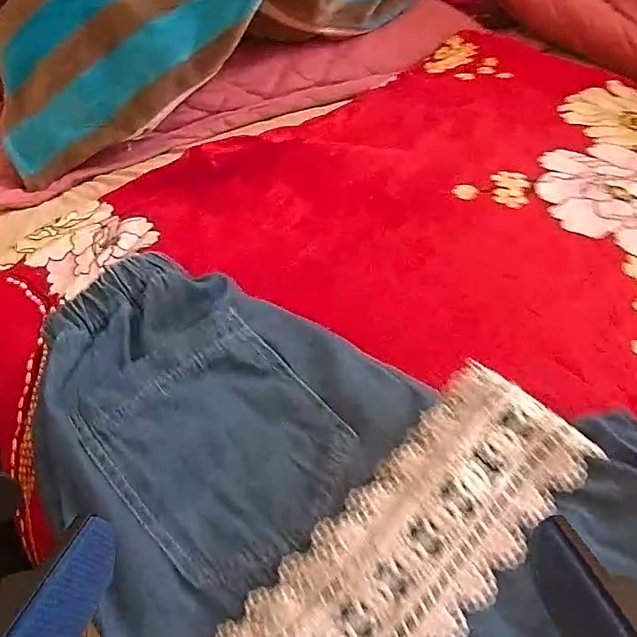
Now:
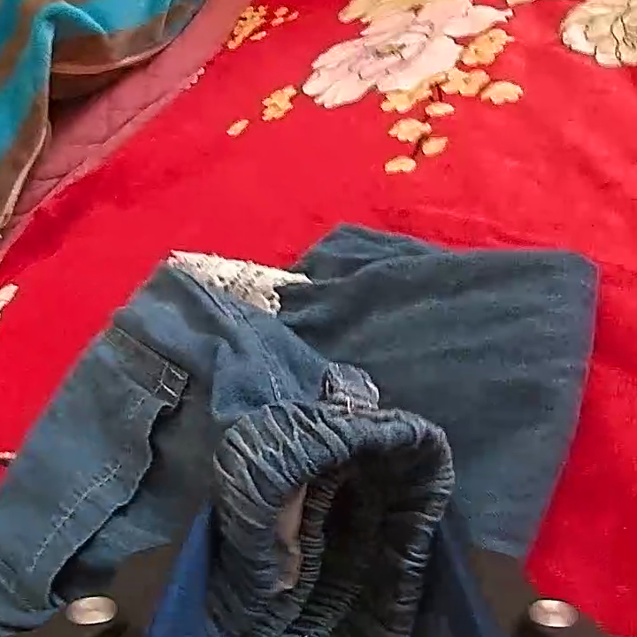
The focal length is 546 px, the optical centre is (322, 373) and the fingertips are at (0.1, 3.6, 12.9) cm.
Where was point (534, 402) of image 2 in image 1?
out of view
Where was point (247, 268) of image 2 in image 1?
[549, 415]
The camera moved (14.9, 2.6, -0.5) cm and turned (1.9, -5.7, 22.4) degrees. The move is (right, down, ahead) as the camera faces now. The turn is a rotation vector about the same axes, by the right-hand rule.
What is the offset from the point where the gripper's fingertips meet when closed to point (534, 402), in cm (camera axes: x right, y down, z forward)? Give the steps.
In image 1: out of view, so can't triangulate
Estimated depth ≈ 13.3 cm
Right of the camera ≈ 5.5 cm
Down from the camera ≈ 0.7 cm
From the fingertips = (right, down, depth) - fingertips = (5.5, 0.7, 13.3) - (0.1, 3.6, 12.9) = (5.4, -2.9, 0.4) cm
Between the fingers? no
